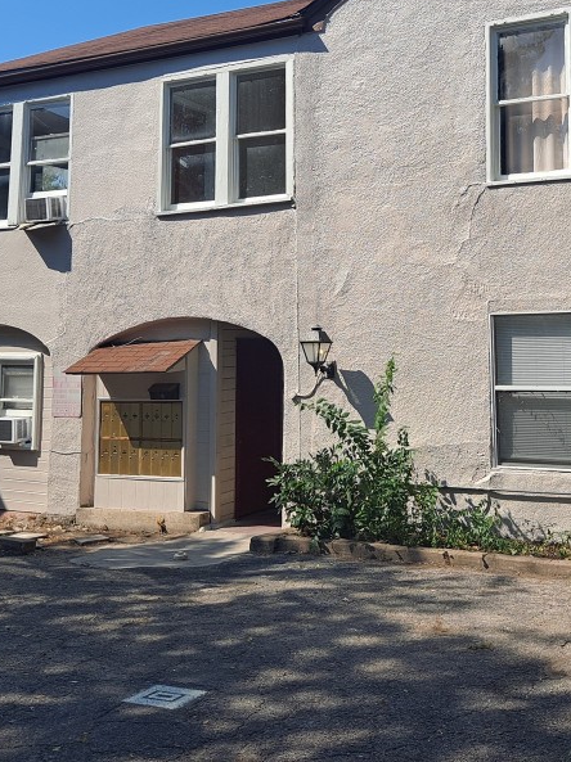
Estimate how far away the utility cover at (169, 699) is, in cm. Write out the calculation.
Edges: (124, 702), (205, 691)
Actual span ≈ 41.1 cm
Apparent span = √((205 - 124)² + (702 - 691)²) = 82 px
Focal length ≈ 950 px
Distance = focal length · actual span / apparent span = 950 · 41.1 / 82 = 476.2 cm
